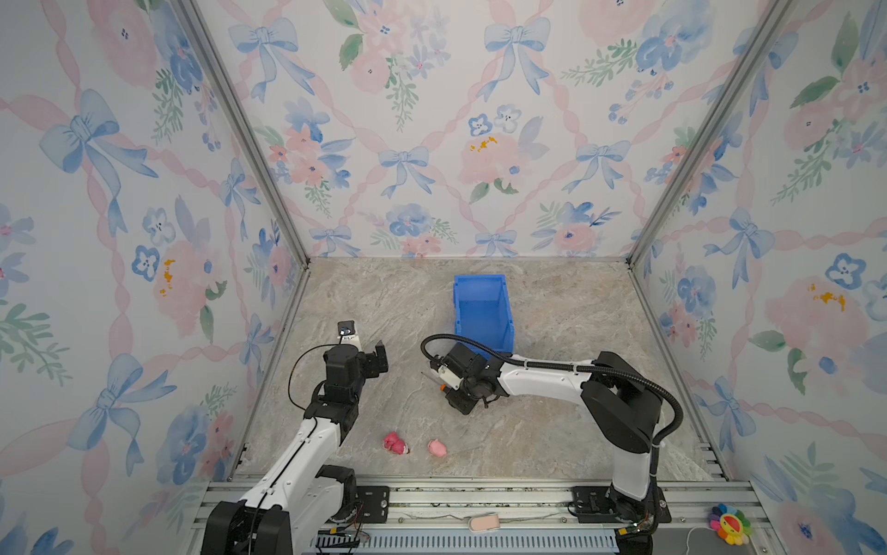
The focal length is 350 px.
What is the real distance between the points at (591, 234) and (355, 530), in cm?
107.9
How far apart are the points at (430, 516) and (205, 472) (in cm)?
51.2
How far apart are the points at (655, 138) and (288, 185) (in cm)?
103.9
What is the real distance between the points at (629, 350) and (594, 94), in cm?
69.0
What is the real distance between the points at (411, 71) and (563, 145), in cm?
43.7
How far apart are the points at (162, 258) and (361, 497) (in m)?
0.62
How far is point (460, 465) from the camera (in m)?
0.81
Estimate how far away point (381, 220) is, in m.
1.14
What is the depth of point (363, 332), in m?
1.04
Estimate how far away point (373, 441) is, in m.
0.84
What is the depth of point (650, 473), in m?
0.60
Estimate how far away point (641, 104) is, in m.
0.86
